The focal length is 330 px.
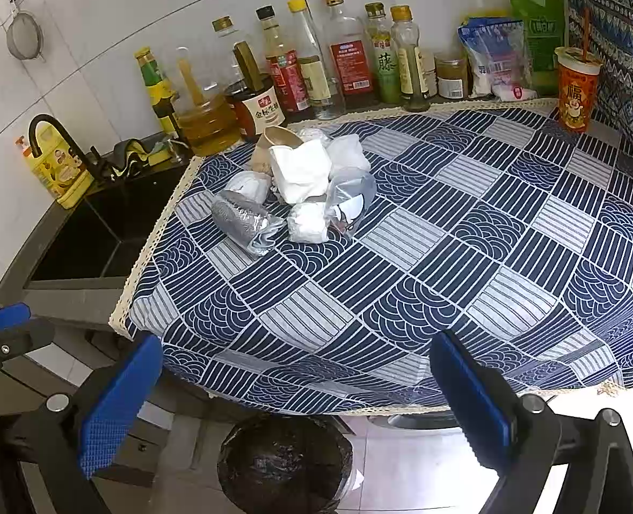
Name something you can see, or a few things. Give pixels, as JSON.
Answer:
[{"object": "small strainer", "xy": [24, 31]}, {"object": "red drink cup", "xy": [575, 89]}]

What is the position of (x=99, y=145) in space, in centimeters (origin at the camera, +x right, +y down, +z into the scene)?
(-62.6, -32.2, 76.5)

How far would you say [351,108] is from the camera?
60.6 cm

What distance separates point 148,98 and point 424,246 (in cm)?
71.5

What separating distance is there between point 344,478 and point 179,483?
0.869 metres

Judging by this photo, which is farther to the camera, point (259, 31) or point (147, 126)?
point (147, 126)

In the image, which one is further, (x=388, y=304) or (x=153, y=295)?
(x=153, y=295)

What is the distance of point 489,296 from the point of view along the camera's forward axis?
0.295 metres

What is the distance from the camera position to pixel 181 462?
1.016 m

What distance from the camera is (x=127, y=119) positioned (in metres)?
0.708

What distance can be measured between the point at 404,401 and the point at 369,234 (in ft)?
0.880

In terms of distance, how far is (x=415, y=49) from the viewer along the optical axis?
1.513 feet

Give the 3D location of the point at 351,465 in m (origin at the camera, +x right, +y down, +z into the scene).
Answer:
(0.069, 0.373, 0.504)

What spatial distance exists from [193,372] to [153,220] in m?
0.501

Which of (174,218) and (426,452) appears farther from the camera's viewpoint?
(426,452)

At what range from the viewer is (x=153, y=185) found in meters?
0.699

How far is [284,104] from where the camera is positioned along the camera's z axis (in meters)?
0.604

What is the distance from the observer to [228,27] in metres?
0.470
